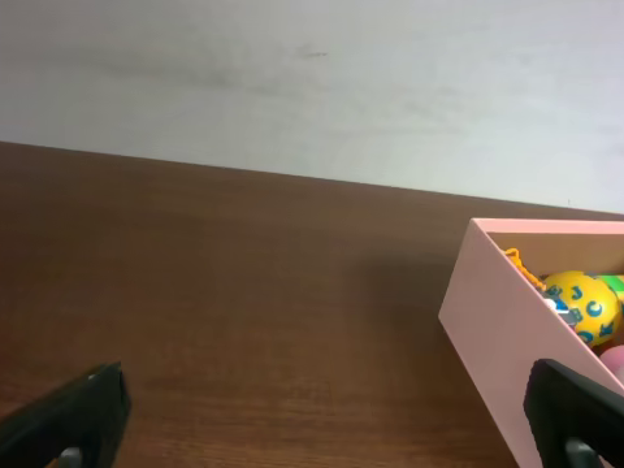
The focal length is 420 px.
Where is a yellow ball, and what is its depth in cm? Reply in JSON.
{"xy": [581, 290], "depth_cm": 33.4}
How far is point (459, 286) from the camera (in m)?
0.348
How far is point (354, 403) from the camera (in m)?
0.294
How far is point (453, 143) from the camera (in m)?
0.602
